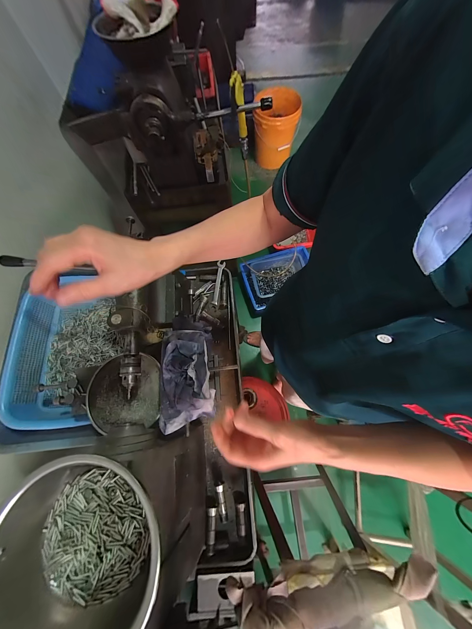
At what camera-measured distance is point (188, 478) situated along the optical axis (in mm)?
425

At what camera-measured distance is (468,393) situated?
0.499 feet

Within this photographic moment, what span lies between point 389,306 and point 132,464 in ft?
1.175

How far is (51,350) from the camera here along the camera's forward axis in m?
0.579

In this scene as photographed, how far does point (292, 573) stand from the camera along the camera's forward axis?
1.588 ft

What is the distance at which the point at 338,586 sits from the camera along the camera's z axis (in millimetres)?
302

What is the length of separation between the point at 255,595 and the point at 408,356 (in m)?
0.381

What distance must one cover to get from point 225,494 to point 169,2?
110.2 centimetres

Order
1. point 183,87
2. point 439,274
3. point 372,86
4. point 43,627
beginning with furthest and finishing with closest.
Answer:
point 183,87
point 43,627
point 372,86
point 439,274

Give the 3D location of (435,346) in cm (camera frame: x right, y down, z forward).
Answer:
(14.2, 2.3, 16.0)

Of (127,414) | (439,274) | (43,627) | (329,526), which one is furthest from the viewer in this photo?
(329,526)

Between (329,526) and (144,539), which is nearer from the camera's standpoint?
(144,539)

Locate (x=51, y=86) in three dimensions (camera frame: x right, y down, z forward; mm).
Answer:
(-700, -862, 850)

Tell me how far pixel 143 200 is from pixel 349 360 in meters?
0.862

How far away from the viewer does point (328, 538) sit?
103.7 centimetres

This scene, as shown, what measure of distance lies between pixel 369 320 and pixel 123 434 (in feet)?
1.164

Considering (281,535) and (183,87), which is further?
(183,87)

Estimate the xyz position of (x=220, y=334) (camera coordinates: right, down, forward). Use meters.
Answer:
(-0.043, 0.055, 0.626)

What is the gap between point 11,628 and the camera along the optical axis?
213mm

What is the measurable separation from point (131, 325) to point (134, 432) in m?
0.170

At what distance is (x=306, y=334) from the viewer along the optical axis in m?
0.303

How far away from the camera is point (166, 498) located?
1.143ft

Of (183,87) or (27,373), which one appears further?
(183,87)
